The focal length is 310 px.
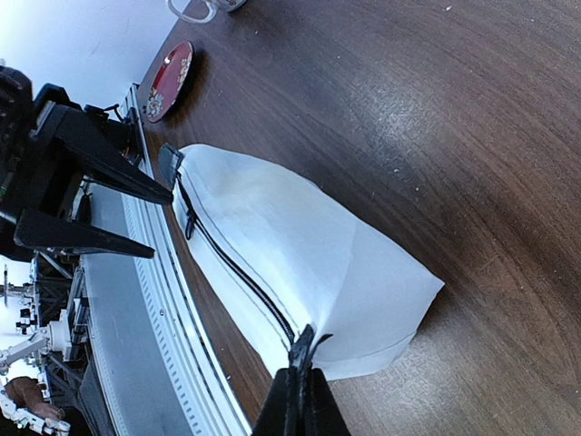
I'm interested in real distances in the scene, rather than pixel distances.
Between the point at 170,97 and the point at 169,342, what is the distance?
402 mm

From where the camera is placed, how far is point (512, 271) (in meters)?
0.15

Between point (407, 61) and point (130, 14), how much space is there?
69.2cm

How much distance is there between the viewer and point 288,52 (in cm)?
31.1

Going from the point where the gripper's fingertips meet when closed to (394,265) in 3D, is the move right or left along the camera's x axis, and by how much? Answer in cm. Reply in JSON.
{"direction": "right", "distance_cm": 4.5}

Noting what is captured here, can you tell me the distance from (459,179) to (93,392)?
1.13 meters

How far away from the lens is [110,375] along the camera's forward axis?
22.32 inches

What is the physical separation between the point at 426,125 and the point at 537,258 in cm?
12.1

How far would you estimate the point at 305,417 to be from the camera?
67mm

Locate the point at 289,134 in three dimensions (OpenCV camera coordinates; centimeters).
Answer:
(-0.6, -7.8, 29.1)

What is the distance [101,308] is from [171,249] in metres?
0.41

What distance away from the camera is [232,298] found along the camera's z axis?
0.461ft

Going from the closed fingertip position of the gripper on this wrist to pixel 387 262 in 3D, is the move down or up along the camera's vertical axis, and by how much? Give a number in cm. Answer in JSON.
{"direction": "up", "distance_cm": 3.3}

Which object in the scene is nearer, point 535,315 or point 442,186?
point 535,315

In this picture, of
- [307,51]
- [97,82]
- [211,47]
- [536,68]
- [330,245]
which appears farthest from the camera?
[97,82]

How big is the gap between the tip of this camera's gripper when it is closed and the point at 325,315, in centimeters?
2.4

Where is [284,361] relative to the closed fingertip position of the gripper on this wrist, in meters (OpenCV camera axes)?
(-0.005, -0.002, 0.011)

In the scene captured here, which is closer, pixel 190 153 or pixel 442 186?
pixel 442 186

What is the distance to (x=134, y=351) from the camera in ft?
1.53

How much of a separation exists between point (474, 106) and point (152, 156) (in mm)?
499

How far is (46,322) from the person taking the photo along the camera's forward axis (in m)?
2.46

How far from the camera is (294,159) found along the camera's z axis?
282 millimetres

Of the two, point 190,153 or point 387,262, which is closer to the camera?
point 387,262

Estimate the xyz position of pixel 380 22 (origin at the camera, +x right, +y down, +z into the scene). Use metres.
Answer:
(0.079, -0.178, 0.238)

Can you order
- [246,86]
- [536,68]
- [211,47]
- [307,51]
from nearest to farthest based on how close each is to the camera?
[536,68]
[307,51]
[246,86]
[211,47]

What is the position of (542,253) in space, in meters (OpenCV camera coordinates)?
(0.150, 0.023, 0.144)

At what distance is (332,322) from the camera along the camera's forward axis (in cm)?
9.5
